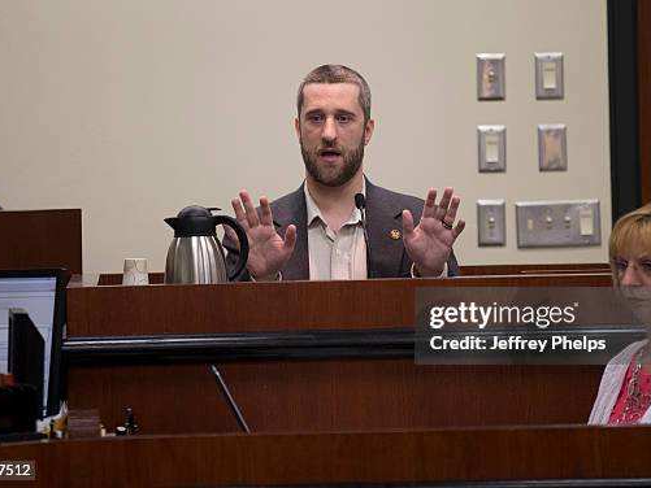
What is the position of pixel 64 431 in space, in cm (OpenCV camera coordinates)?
(-39, 28, 370)

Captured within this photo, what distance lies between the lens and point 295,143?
7481 millimetres

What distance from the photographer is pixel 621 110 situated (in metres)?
7.48

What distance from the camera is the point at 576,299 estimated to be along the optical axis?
384cm

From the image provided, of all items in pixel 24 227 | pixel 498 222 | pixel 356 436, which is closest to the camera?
pixel 356 436

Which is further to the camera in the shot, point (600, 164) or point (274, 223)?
point (600, 164)

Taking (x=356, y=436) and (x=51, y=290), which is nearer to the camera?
(x=356, y=436)

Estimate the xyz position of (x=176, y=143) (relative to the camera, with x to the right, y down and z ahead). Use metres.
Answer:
(-0.44, -0.30, 7.43)

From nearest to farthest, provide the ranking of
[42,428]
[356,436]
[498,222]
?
[356,436]
[42,428]
[498,222]

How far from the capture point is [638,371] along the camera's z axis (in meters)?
4.01

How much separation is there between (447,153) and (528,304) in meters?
3.64

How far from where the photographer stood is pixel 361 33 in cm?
748

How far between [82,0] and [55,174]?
525 millimetres

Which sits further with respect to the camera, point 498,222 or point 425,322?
point 498,222

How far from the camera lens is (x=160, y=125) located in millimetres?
7429

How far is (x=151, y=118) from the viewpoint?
24.4 feet

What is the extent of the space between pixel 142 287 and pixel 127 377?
141mm

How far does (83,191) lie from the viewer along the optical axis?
7396 mm

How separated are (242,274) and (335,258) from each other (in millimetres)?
1196

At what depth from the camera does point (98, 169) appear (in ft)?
24.3

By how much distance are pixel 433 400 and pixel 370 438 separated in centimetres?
107

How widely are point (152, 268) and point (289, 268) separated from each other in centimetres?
172

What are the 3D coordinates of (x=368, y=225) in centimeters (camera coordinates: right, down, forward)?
(10, -4, 578)
